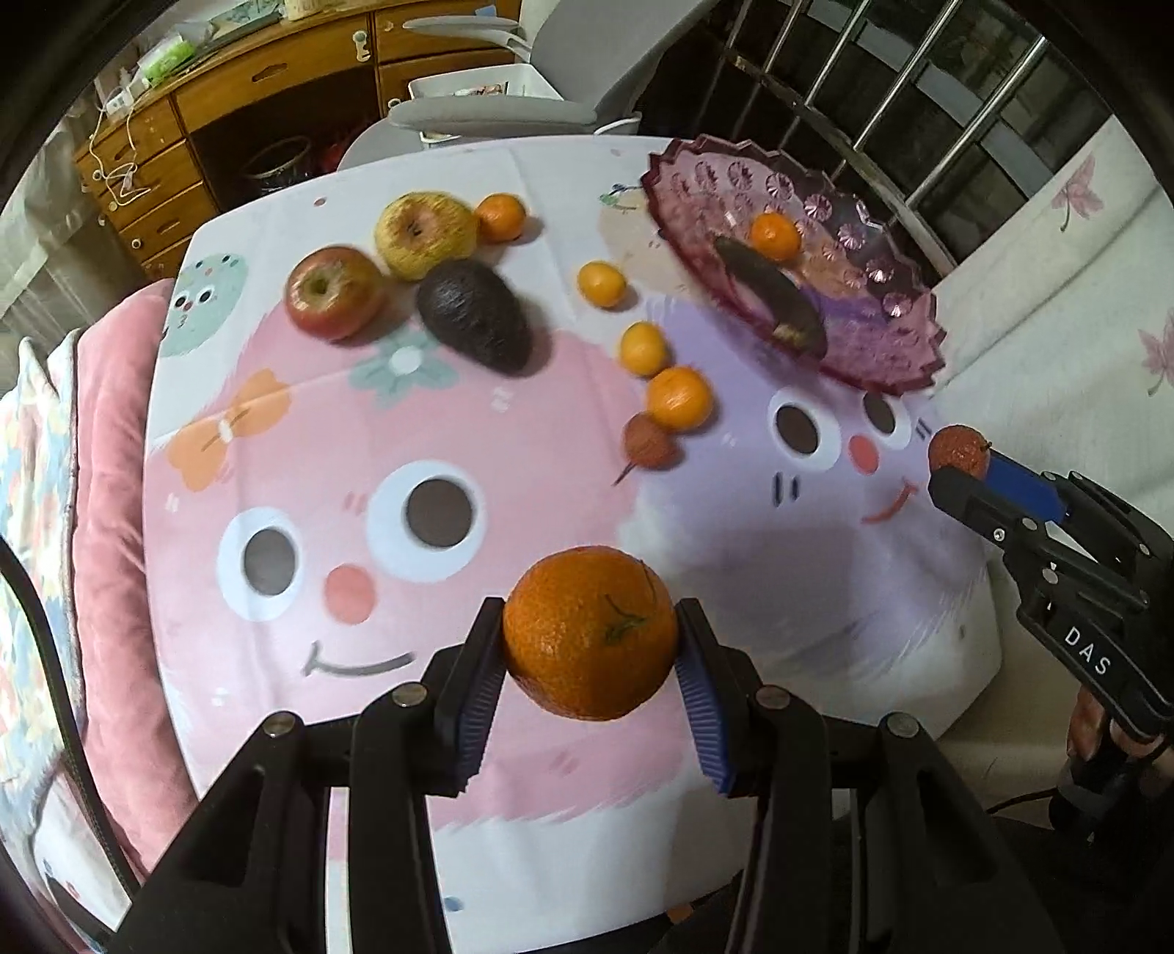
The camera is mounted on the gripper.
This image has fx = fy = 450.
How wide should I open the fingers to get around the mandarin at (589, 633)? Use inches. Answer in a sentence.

Measured across, the mandarin at (589, 633) comes to 1.6 in.

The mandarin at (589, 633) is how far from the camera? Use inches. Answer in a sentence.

The mandarin at (589, 633) appears at a camera distance of 3.7 in.

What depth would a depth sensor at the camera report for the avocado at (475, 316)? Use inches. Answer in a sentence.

The distance between the camera and the avocado at (475, 316) comes out to 9.0 in.

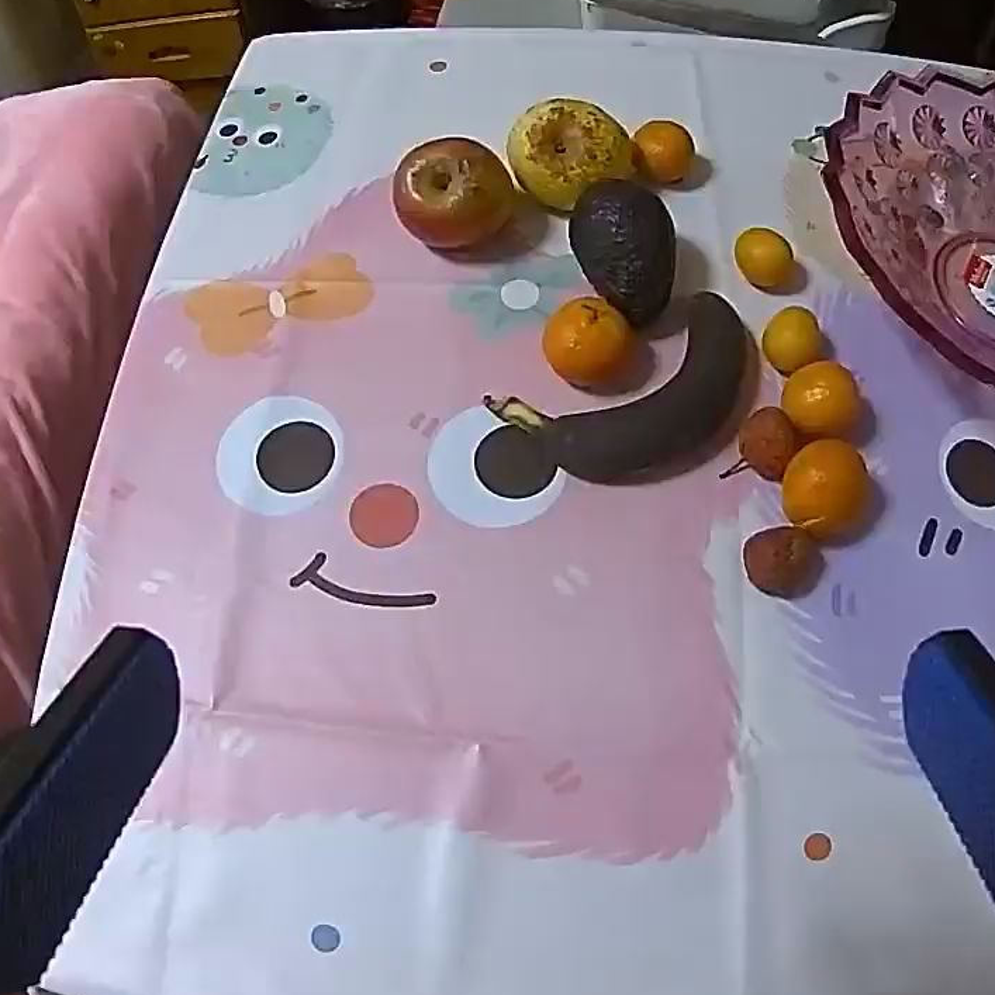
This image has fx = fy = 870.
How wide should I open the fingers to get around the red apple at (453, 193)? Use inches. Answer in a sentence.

Measured across, the red apple at (453, 193) comes to 2.8 in.

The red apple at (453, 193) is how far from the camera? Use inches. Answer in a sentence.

The red apple at (453, 193) appears at a camera distance of 18.1 in.

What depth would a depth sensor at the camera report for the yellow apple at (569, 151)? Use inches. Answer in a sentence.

The distance between the camera and the yellow apple at (569, 151) comes out to 18.8 in.

